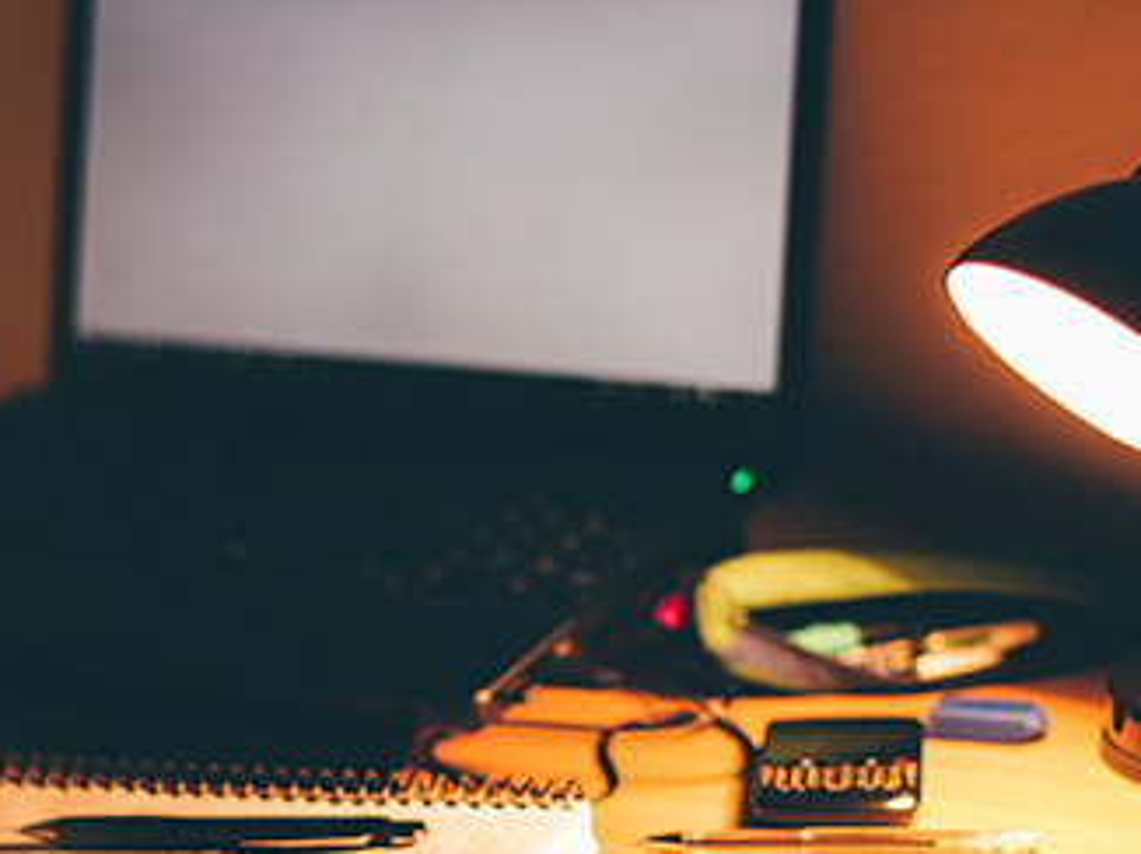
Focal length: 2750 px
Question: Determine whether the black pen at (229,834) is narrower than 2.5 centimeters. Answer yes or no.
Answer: yes

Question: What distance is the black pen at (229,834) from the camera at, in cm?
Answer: around 94.3 centimeters

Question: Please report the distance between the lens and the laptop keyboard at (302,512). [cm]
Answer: around 115.7 centimeters

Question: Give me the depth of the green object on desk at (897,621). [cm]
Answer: around 115.6 centimeters

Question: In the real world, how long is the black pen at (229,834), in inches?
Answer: around 5.4 inches

